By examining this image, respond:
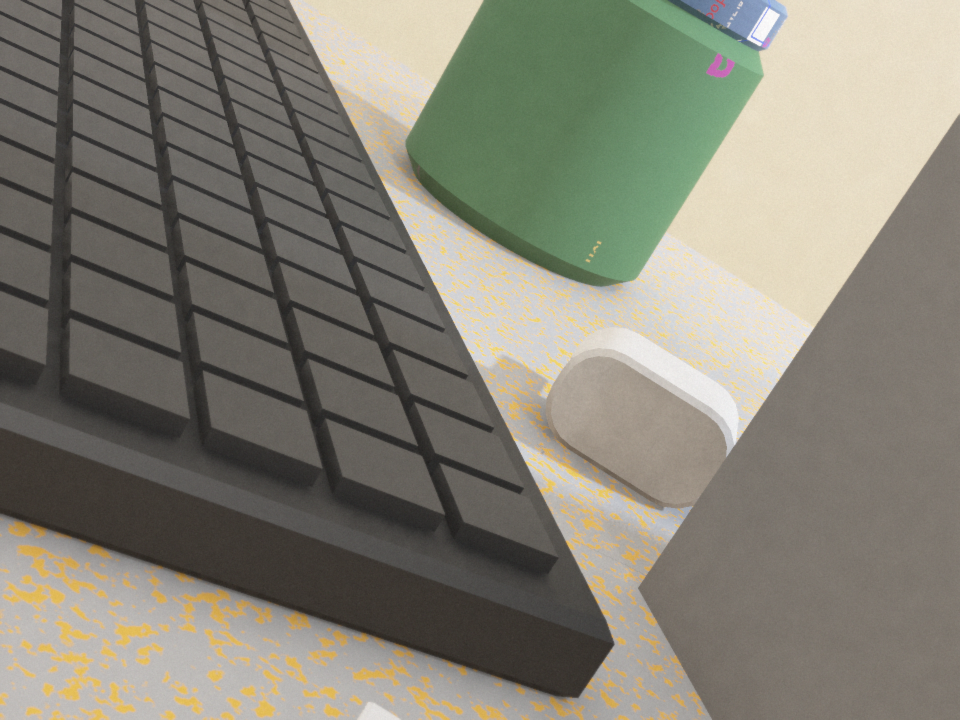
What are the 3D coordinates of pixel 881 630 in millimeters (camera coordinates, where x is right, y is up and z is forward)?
(56, -38, 209)

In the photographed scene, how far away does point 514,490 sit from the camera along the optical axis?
0.228 metres

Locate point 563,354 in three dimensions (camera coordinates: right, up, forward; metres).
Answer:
(0.021, 0.001, 0.370)

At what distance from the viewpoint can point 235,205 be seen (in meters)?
0.277

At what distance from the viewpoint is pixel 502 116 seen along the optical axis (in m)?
0.424

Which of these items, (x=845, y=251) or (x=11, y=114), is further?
(x=845, y=251)

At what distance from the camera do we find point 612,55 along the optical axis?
41.2cm

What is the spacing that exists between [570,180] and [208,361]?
231 mm

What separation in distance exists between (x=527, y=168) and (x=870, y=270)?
0.193m

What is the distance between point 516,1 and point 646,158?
0.190ft

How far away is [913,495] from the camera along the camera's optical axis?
0.700ft

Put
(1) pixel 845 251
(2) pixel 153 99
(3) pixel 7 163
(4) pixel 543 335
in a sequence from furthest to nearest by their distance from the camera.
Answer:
1. (1) pixel 845 251
2. (4) pixel 543 335
3. (2) pixel 153 99
4. (3) pixel 7 163

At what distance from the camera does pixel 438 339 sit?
0.269 m

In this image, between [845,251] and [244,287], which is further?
[845,251]

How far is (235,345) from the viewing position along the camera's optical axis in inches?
8.54

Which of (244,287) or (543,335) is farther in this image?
(543,335)

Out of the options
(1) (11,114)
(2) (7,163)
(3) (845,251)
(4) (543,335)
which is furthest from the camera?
(3) (845,251)

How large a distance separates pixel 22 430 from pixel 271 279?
0.297 feet

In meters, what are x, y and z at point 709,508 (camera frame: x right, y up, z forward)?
(0.039, -0.025, 0.254)

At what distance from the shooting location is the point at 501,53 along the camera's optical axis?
1.397 ft

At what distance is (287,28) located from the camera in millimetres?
460

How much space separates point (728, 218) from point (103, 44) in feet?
10.770

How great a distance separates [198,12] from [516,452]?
22.6cm
